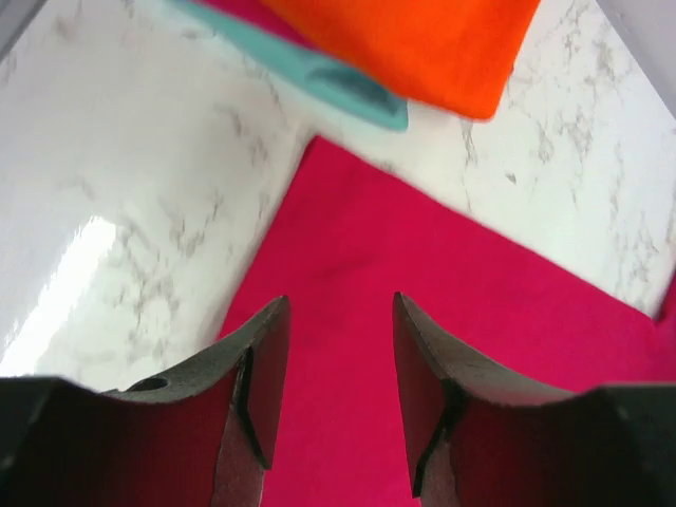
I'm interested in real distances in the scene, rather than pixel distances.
> How far apart, point to point, are the spot at pixel x=423, y=490 and the spot at pixel x=125, y=156? A rough figure will do.
approx. 20 cm
> Which is nearest the camera out of the spot at pixel x=296, y=278 and the spot at pixel x=423, y=490?
the spot at pixel x=423, y=490
> camera to the spot at pixel x=151, y=290 distance pls
A rough figure will do.
approx. 22 cm
> Along the viewing direction, how far away is the spot at pixel x=111, y=214? A rough figure will do.
approx. 21 cm
> Please report the distance between the lens and the spot at pixel x=125, y=156. A rough figure will do.
approx. 21 cm
> Tell me the distance from the viewpoint to the spot at pixel x=101, y=34. A rough figure will do.
approx. 20 cm
> Along the viewing direction, how far away is the spot at pixel x=168, y=359? A rough figure will do.
approx. 23 cm
